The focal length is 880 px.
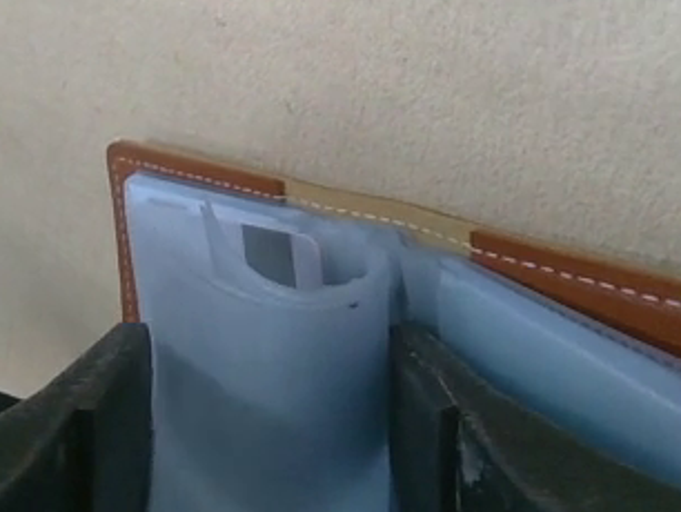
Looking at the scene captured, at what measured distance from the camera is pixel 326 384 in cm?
13.7

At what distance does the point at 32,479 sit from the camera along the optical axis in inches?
3.14

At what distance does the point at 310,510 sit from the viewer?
0.477 ft

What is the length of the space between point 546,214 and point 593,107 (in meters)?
0.02

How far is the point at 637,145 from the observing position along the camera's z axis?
11.8 cm

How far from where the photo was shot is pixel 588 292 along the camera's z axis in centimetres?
12.5

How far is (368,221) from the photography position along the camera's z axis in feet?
0.50

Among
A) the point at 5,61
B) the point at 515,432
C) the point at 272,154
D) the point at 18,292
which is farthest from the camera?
the point at 18,292

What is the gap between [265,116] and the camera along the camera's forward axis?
16.8 cm

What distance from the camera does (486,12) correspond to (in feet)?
0.42

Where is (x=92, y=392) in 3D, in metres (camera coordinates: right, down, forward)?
(-0.031, 0.017, 0.106)

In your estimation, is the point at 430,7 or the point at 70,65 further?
the point at 70,65

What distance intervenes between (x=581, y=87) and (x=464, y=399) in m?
0.05

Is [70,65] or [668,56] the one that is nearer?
[668,56]

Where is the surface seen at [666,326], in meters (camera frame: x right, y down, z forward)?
(0.043, 0.009, 0.119)

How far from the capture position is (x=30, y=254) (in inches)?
10.20

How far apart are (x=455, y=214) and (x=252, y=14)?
0.06 metres

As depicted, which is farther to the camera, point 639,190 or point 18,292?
point 18,292

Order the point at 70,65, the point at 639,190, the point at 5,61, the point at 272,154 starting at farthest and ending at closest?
1. the point at 5,61
2. the point at 70,65
3. the point at 272,154
4. the point at 639,190

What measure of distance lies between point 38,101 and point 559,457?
186mm

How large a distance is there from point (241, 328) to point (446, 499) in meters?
0.05

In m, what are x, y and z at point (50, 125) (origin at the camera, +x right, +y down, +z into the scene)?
(-0.078, -0.035, 0.230)
